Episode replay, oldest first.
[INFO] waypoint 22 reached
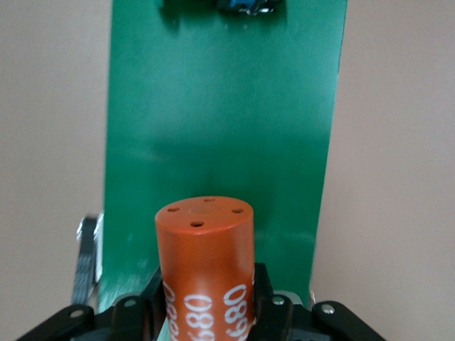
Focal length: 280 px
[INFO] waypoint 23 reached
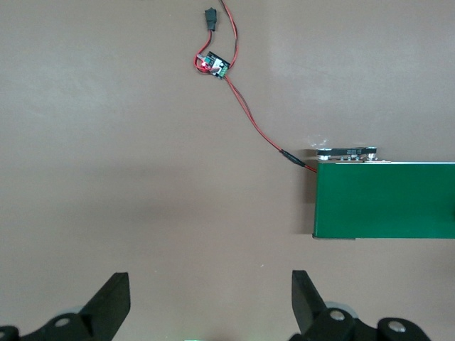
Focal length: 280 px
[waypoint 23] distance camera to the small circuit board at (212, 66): 21.3 inches
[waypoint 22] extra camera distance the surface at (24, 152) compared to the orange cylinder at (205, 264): 5.0 inches
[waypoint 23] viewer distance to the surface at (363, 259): 24.5 inches
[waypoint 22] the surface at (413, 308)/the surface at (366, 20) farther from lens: the surface at (413, 308)
